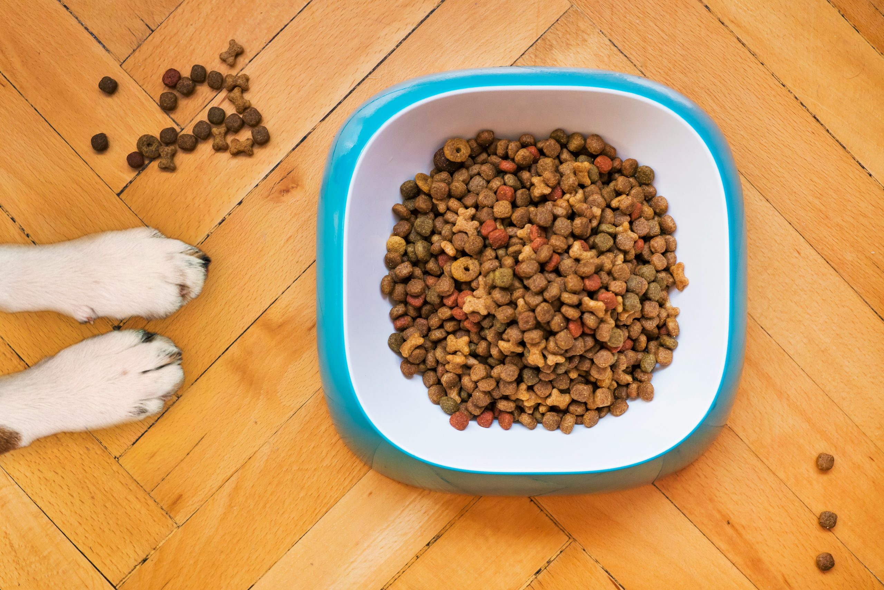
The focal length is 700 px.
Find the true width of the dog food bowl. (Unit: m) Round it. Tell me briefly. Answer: Somewhere near 0.21 metres.
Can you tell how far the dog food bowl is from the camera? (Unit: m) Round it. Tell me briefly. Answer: It's roughly 0.35 metres from the lens.
